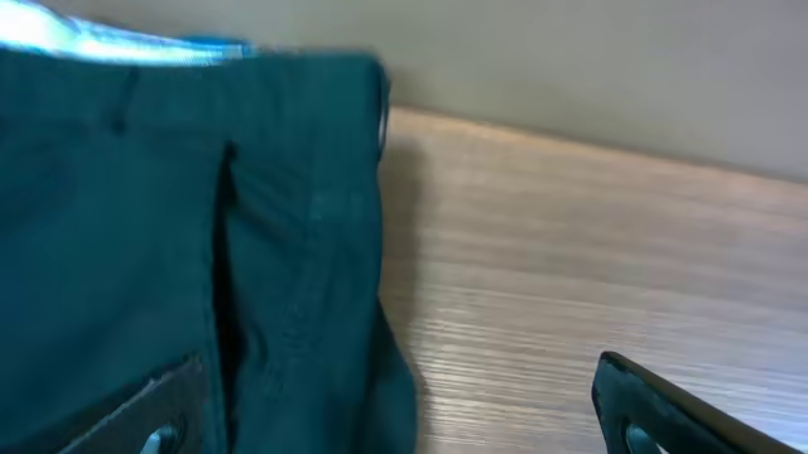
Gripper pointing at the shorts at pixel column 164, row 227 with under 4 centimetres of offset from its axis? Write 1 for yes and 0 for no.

0

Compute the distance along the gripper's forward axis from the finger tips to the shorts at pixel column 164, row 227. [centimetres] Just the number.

7.4

